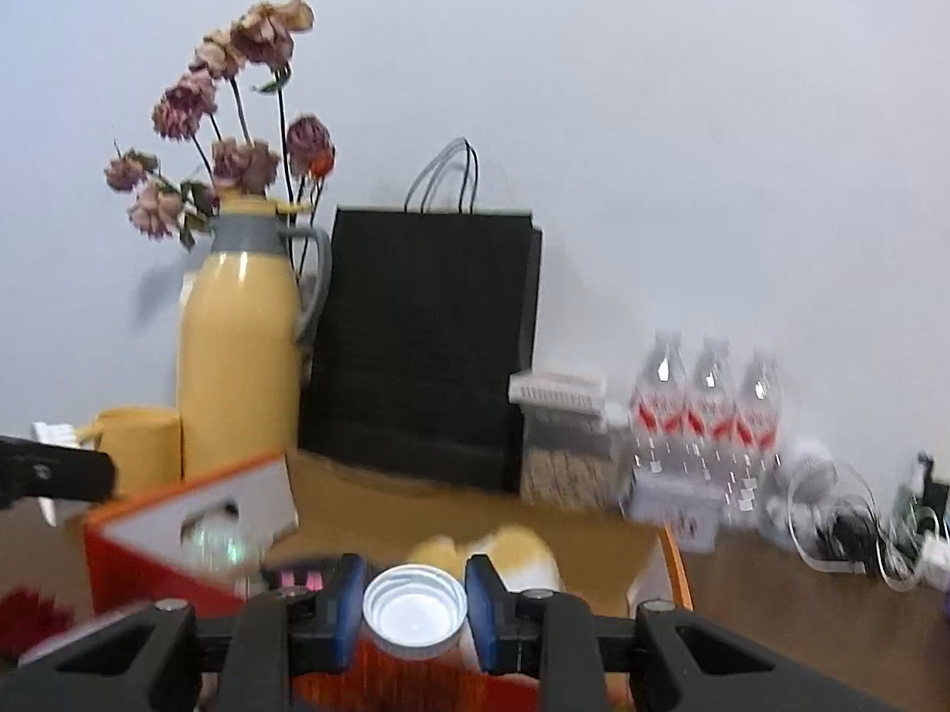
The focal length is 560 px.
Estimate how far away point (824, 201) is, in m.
0.523
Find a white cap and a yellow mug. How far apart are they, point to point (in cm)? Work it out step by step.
White cap: pixel (415, 608), depth ≈ 11.7 cm
Yellow mug: pixel (143, 438), depth ≈ 50.6 cm
Gap across the image ≈ 26.8 cm
Depth gap = 50.6 - 11.7 = 38.9 cm
Distance = √(gap across the image² + depth gap²) = √(26.8² + 38.9²) = 47.2 cm
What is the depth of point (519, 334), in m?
0.582
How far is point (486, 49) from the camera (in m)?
0.634
